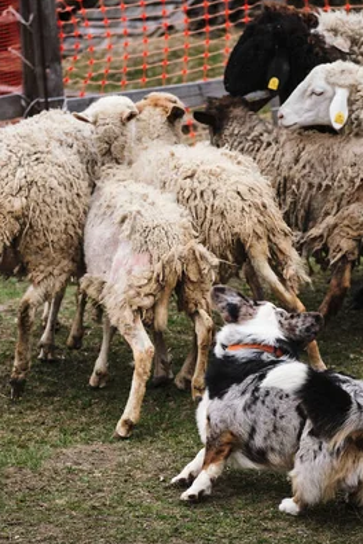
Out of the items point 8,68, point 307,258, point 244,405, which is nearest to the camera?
point 244,405

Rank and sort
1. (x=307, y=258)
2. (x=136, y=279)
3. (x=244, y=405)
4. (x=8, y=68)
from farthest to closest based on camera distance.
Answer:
(x=8, y=68) > (x=307, y=258) > (x=136, y=279) > (x=244, y=405)

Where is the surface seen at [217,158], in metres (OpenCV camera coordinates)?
(0.19, -0.60, 12.05)

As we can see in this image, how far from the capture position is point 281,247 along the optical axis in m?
11.8

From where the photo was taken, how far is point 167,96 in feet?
42.6

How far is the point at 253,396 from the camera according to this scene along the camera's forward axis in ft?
29.4

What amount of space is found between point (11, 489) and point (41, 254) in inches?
86.9

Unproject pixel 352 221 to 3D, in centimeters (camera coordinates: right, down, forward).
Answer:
(95, -28, 1255)

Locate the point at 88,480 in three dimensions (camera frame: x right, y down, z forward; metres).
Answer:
(-0.39, 0.89, 9.61)

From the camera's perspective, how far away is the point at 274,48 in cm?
1469

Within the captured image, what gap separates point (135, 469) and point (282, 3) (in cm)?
779

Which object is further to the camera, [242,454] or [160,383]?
[160,383]

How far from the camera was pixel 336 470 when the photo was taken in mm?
8462

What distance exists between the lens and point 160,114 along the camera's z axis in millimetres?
12801

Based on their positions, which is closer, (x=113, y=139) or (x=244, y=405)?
(x=244, y=405)

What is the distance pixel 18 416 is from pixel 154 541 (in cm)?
275

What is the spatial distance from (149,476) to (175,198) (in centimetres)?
232

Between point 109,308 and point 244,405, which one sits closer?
point 244,405

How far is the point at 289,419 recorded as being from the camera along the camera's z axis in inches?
345

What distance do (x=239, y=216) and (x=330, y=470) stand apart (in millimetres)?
3156

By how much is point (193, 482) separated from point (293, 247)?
9.94ft

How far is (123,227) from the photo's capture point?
1102 cm

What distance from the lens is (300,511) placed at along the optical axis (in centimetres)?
880
